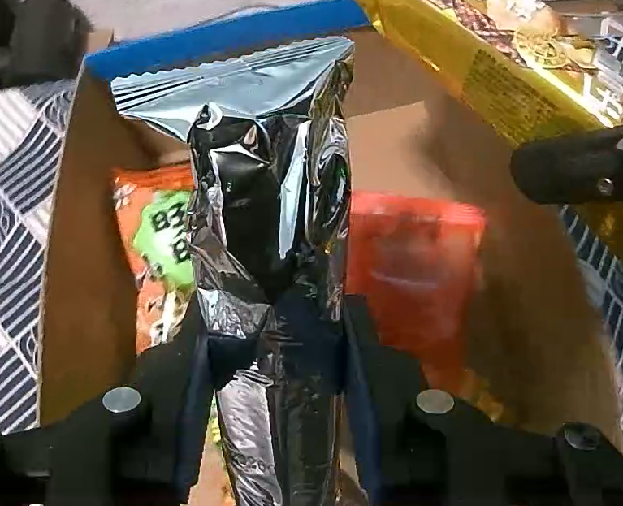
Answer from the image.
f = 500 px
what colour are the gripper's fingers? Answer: black
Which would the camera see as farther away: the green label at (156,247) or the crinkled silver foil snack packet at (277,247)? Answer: green label
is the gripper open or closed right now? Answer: closed around a packet
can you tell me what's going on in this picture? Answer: a gripper is holding a shiny foil packet over an open cardboard box with a few other colourful packets in and around it.
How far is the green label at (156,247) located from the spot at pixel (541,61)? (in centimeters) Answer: 21.2
